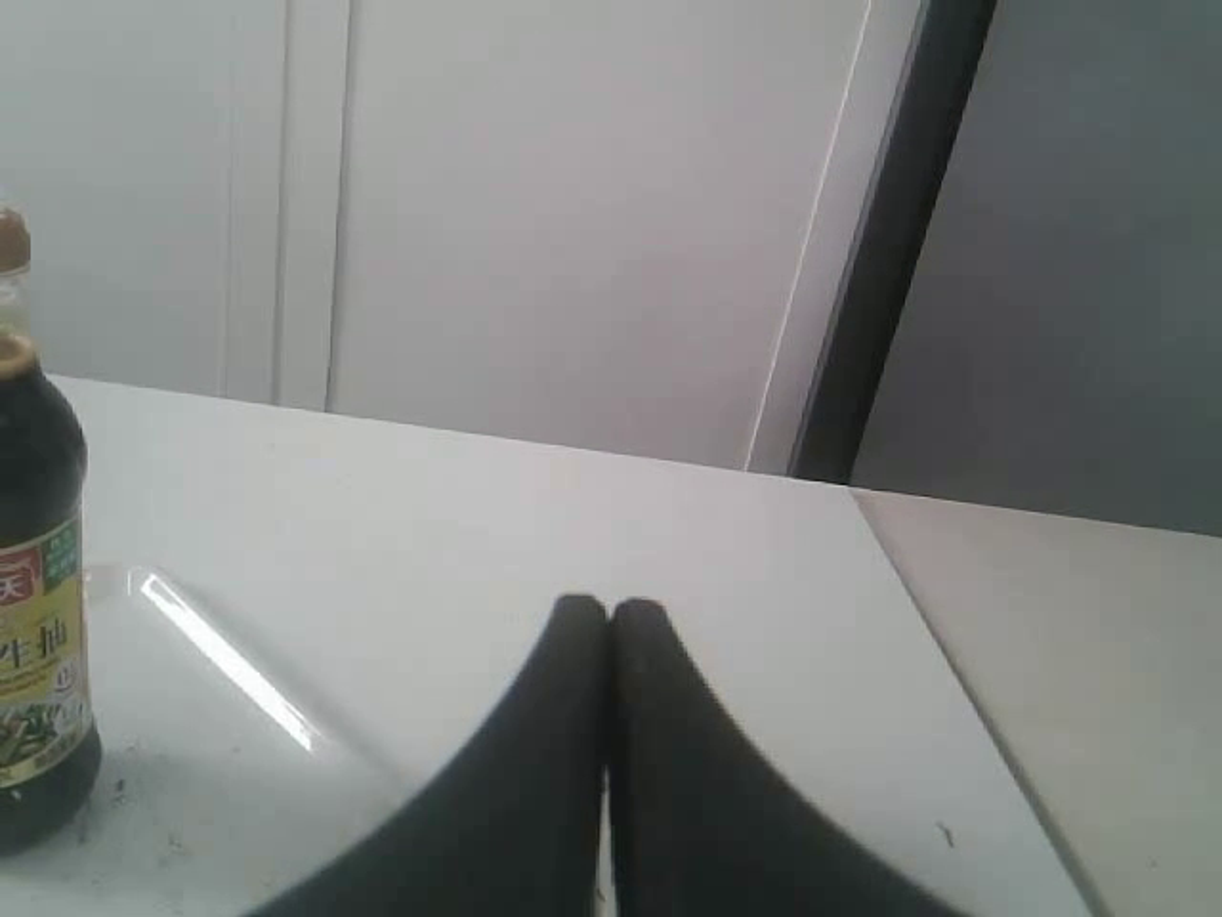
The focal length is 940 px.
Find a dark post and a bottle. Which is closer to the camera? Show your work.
Dark post: pixel (894, 230), depth ≈ 108.9 cm
Bottle: pixel (37, 633), depth ≈ 31.8 cm
Comparison: 31.8 < 108.9
Closer: bottle
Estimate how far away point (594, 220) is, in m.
1.111
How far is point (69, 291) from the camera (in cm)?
113.1
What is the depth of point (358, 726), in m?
0.437
